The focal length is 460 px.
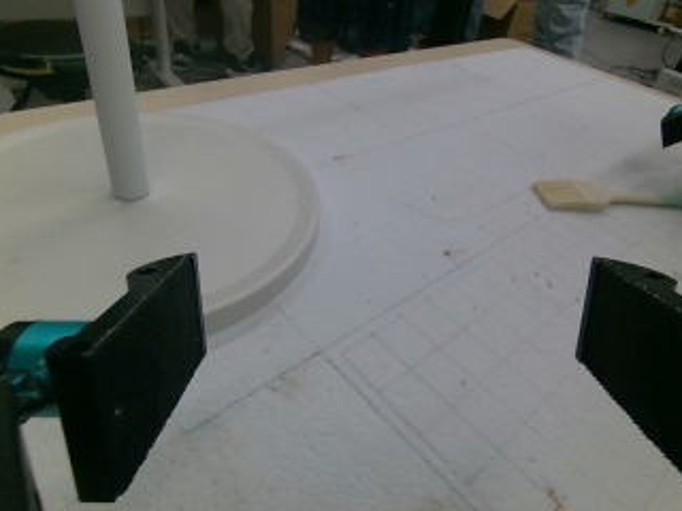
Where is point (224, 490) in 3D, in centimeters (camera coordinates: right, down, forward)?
(-3.9, 7.8, 15.4)

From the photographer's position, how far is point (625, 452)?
0.18 meters

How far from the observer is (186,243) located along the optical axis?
23.1 cm

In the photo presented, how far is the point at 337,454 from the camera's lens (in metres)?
0.17

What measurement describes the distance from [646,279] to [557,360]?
146 millimetres

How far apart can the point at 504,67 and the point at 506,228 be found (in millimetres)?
379

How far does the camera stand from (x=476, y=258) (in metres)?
0.27

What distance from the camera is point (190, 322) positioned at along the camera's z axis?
9.6cm

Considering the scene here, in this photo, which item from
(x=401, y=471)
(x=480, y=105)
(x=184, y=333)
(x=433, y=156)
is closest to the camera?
(x=184, y=333)

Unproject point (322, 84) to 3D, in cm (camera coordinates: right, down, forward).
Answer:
(-1.8, -16.8, 45.3)

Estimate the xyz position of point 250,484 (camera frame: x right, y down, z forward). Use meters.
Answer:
(-0.031, 0.078, 0.156)

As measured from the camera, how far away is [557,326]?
0.766 ft

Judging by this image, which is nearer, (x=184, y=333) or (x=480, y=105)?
(x=184, y=333)

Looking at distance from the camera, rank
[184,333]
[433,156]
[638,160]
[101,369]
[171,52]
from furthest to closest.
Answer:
[171,52]
[638,160]
[433,156]
[184,333]
[101,369]

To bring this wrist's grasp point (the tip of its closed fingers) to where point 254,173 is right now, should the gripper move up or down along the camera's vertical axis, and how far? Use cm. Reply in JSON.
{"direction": "up", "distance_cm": 5.9}

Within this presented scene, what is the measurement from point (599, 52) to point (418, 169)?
3867 millimetres

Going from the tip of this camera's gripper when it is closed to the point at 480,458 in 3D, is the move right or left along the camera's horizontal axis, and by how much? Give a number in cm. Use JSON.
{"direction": "right", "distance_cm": 4.2}

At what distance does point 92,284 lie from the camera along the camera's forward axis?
20.2 centimetres

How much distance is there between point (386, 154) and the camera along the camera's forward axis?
0.35 meters

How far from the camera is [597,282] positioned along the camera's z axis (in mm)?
94

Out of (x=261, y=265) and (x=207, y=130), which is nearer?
(x=261, y=265)

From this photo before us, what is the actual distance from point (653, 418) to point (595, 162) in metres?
0.37

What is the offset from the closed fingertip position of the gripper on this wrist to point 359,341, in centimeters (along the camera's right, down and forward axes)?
(-0.3, 3.2, 9.7)

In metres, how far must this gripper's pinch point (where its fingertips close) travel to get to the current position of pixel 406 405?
0.09

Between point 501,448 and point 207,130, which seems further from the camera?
point 207,130

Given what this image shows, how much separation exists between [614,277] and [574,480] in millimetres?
120

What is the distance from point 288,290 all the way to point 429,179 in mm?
154
